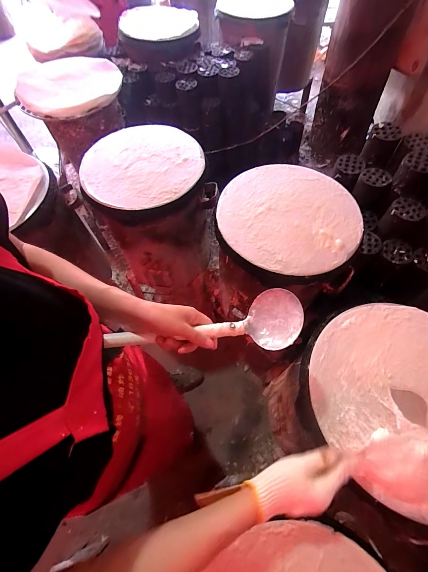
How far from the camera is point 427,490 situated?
1.400 ft

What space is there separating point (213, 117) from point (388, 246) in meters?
0.988

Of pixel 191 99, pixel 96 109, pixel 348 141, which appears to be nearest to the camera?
pixel 96 109

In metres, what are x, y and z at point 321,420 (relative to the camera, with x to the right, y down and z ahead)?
(0.195, 0.245, 0.483)

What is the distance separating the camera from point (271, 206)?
0.714m

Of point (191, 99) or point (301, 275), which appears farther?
point (191, 99)

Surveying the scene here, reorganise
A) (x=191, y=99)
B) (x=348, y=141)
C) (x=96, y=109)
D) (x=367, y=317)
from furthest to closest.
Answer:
(x=348, y=141) → (x=191, y=99) → (x=96, y=109) → (x=367, y=317)

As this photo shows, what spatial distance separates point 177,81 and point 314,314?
1196 mm

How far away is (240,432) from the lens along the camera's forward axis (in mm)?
1229

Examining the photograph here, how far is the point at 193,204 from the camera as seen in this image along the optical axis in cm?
78.2

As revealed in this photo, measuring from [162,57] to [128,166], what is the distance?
882 mm

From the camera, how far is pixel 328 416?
1.586 feet

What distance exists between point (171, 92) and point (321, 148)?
117.3 cm

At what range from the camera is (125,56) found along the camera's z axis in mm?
1325

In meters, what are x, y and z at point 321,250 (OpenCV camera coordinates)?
(0.266, -0.088, 0.656)

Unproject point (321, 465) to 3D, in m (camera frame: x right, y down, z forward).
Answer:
(0.154, 0.257, 0.380)

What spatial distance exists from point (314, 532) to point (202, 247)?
0.856 meters

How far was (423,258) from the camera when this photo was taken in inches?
34.00

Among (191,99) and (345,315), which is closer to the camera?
(345,315)

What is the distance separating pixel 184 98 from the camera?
125.2 centimetres

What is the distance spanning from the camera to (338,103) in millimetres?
1580

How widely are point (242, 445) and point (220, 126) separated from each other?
1.505 metres
